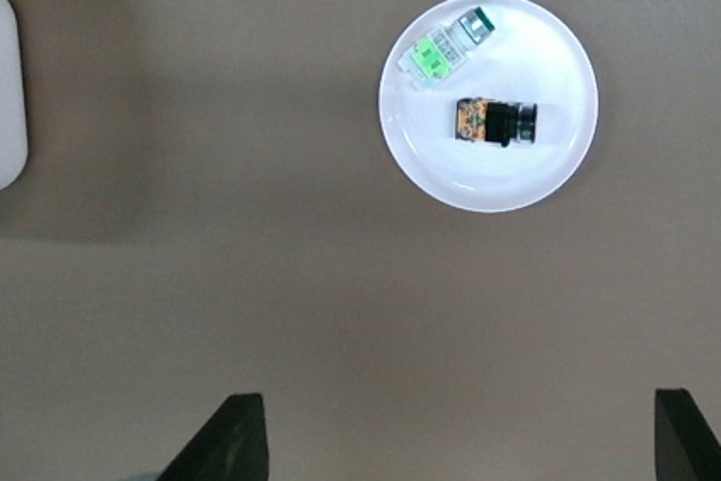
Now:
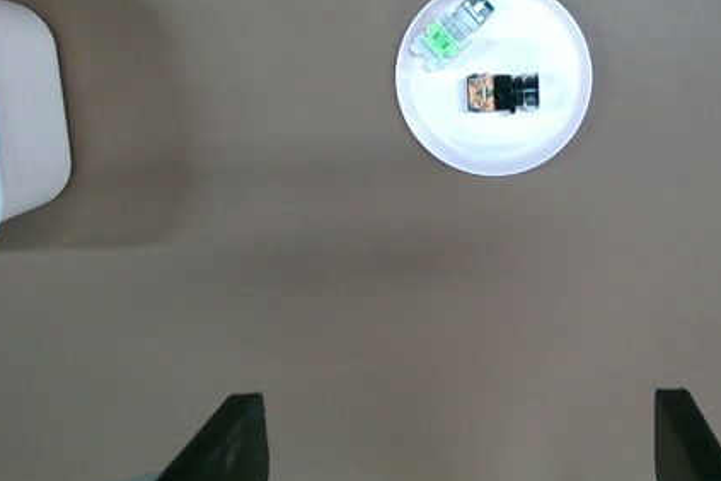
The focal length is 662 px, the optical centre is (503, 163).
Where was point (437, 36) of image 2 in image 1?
[427, 53]
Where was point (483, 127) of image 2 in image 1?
[471, 157]
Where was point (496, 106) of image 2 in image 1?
[487, 137]
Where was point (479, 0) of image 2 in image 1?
[478, 17]
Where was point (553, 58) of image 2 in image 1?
[555, 88]
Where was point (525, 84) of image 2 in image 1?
[521, 116]
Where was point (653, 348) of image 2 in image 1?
[637, 410]
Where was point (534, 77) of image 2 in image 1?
[532, 109]
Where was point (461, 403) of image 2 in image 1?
[424, 444]
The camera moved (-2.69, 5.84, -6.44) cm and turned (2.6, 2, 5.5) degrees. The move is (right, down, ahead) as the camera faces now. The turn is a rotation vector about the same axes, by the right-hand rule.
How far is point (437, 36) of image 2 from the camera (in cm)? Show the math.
In image 1: (427, 53)
Lens distortion: small
Without the rotation = (427, 53) rotated by (-2.6, -2, -5.5) degrees = (395, 92)
Parallax in y = 92 - 36 = 56 px
Pixels from centre = 92 - 163 = -71 px
Depth = (focal length * move down - pixels from centre * move ahead) / parallax = (662 * 5.84 - (-71) * (-6.44)) / 56 = (3866.08 - 457.24) / 56 = 3408.84 / 56 = 60.9 cm
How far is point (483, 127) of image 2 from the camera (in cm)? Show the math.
In image 1: (471, 157)
Lens distortion: small
Without the rotation = (471, 157) rotated by (-2.6, -2, -5.5) degrees = (449, 191)
Parallax in y = 191 - 127 = 64 px
Pixels from centre = 191 - 163 = 28 px
Depth = (focal length * move down - pixels from centre * move ahead) / parallax = (662 * 5.84 - 28 * (-6.44)) / 64 = (3866.08 - (-180.32)) / 64 = 4046.4 / 64 = 63.2 cm
